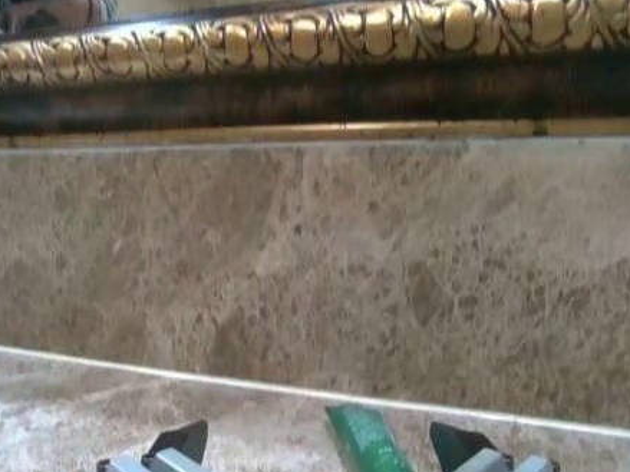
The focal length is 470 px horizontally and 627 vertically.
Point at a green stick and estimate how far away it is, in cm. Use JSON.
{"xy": [368, 445], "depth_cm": 23.4}
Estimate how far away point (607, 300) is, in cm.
24.9
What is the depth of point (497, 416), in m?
0.28
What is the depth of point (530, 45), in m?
0.22
